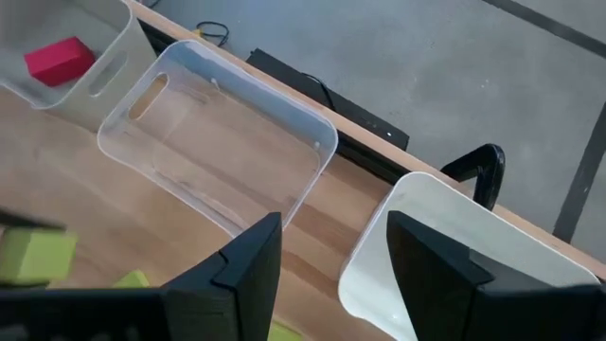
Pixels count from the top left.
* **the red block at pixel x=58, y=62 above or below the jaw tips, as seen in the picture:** above
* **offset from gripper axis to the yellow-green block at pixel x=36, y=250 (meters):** left: 0.195; down: 0.067
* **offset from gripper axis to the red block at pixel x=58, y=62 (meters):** left: 0.310; up: 0.049
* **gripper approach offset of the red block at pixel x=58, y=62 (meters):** 0.287
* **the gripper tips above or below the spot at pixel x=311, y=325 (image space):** above
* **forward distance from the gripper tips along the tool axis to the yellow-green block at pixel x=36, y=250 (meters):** 0.077
